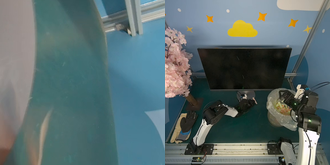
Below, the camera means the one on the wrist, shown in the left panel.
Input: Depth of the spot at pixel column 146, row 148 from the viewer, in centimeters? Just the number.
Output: 53.2
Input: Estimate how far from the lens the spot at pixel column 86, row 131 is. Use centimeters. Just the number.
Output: 26.4
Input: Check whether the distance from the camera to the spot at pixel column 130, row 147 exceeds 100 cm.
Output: No
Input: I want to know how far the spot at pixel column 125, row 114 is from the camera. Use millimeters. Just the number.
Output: 561
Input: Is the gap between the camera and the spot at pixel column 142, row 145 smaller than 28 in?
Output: Yes
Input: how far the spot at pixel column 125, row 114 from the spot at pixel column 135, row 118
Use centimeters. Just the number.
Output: 2.5
